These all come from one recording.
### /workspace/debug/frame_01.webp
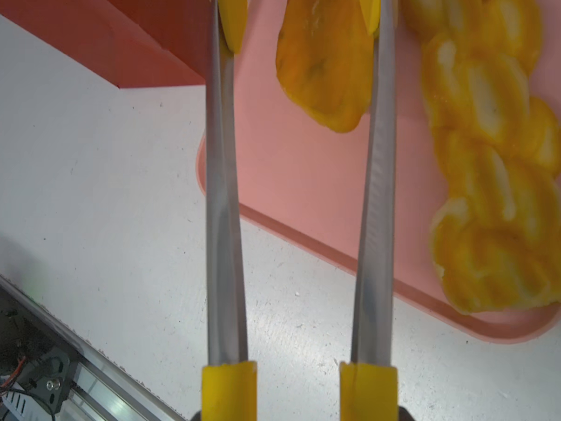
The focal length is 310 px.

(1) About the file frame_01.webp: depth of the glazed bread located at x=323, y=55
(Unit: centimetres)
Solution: About 16.0 cm.
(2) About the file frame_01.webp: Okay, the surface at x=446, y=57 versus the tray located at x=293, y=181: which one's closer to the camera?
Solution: the surface at x=446, y=57
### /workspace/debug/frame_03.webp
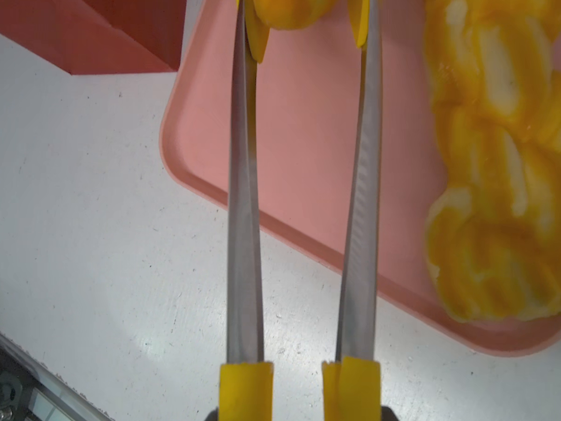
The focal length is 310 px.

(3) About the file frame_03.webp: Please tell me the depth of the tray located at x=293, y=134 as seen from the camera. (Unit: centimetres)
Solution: Its depth is about 20.4 cm.
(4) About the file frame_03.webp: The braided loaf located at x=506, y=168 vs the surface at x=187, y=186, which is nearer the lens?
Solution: The braided loaf located at x=506, y=168 is closer.
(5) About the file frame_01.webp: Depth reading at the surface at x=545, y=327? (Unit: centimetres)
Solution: It's roughly 17.4 cm from the lens.
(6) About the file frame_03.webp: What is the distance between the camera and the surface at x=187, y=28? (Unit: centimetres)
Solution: Estimated at 23.5 cm.
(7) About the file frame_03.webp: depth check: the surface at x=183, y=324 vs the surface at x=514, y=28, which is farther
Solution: I'd go with the surface at x=183, y=324.
